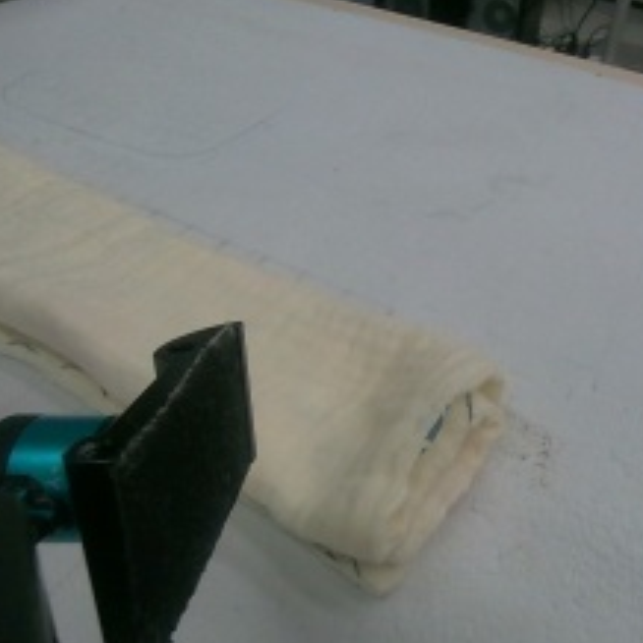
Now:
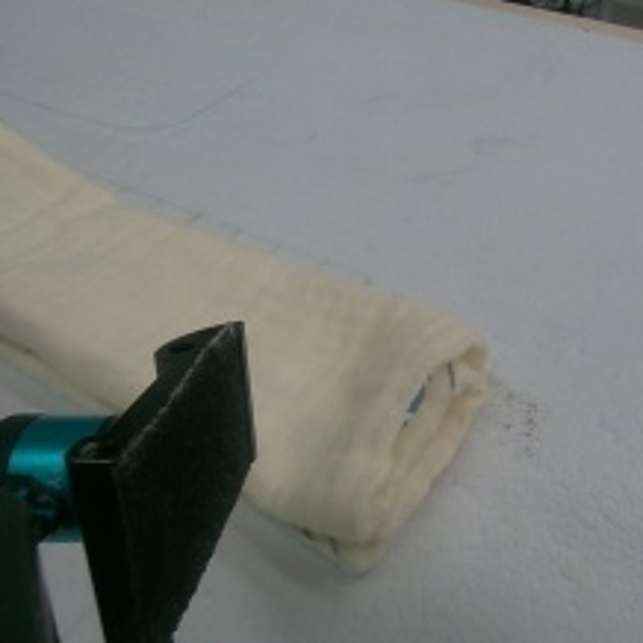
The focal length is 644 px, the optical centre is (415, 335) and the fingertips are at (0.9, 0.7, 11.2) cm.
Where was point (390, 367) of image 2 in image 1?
[411, 395]
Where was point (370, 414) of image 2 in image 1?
[390, 439]
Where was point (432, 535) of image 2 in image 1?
[450, 559]
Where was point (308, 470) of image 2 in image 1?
[328, 491]
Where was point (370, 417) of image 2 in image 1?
[389, 442]
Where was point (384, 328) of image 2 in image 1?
[406, 359]
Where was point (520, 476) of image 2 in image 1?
[535, 505]
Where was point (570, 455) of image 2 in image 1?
[583, 486]
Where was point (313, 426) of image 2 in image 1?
[334, 448]
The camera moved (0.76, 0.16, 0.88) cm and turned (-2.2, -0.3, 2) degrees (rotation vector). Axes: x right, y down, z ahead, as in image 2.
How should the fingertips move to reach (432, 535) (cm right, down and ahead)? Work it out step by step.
Match in image 1: (450, 559)
Lens distortion: small
With the camera's turn undone = (450, 559) rotated by (2.2, 0.3, -2) degrees = (460, 530)
Parallax in x = 460 - 432 = 28 px
Pixels from centre = 460 - 415 = 45 px
Depth = (focal length * move right - pixels from centre * move ahead) / parallax = (644 * 0.76 - 45 * 0.88) / 28 = (489.44 - 39.6) / 28 = 449.84 / 28 = 16.1 cm
Right of the camera = (x - centre x) * depth / focal length = (432 - 415) * 16.1 / 644 = 0.4 cm
Down from the camera = (y - centre y) * depth / focal length = (535 - 335) * 16.1 / 644 = 5.0 cm
Offset = (right, down, depth) - fingertips = (0.4, 5.0, 16.1) - (0.9, 0.7, 11.2) = (-0.5, 4.3, 4.9) cm
Between the fingers? no
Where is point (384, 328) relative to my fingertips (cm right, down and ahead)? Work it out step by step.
Match in image 1: (406, 359)
Lens distortion: small
With the camera's turn undone = (406, 359) rotated by (2.2, 0.3, -2) degrees = (410, 335)
Parallax in x = 410 - 384 = 26 px
Pixels from centre = 410 - 415 = -5 px
Depth = (focal length * move right - pixels from centre * move ahead) / parallax = (644 * 0.76 - (-5) * 0.88) / 26 = (489.44 - (-4.4)) / 26 = 493.84 / 26 = 19.0 cm
Right of the camera = (x - centre x) * depth / focal length = (384 - 415) * 19.0 / 644 = -0.9 cm
Down from the camera = (y - centre y) * depth / focal length = (328 - 335) * 19.0 / 644 = -0.2 cm
Offset = (right, down, depth) - fingertips = (-0.9, -0.2, 19.0) - (0.9, 0.7, 11.2) = (-1.8, -0.9, 7.8) cm
Between the fingers? no
